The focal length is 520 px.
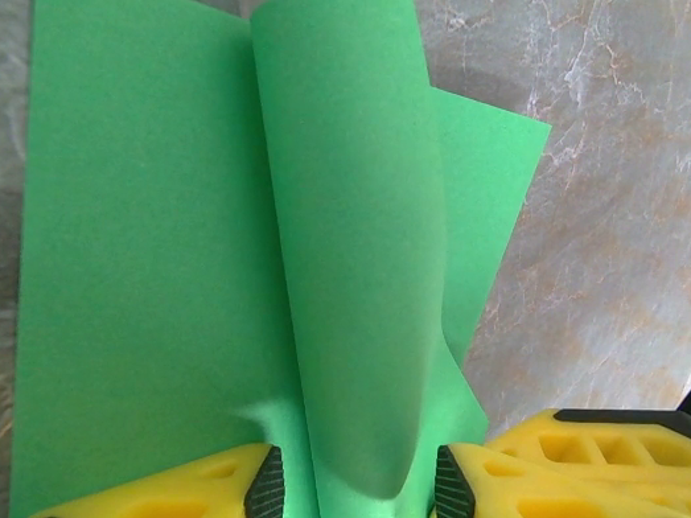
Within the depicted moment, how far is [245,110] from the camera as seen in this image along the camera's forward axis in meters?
0.067

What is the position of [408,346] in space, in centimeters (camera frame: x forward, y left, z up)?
(8.1, -1.0, -1.4)

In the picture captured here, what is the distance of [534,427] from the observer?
126mm

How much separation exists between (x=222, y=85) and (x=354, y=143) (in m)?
0.018

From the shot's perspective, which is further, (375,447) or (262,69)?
(375,447)

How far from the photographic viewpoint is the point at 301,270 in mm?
74

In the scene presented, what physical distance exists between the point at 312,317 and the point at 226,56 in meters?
0.037

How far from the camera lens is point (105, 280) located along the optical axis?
62 mm

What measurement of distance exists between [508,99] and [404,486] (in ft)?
0.271

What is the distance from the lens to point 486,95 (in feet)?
0.345

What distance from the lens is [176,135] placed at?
0.062m

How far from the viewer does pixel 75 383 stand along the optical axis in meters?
0.063

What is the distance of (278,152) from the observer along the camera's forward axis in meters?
0.067

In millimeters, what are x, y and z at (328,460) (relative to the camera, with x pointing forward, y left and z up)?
(89, 3, -35)

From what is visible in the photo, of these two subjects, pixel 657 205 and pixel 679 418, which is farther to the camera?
pixel 657 205

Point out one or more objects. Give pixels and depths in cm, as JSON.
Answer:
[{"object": "paper plane", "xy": [147, 246], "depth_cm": 6.4}]

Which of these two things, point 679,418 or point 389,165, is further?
point 679,418
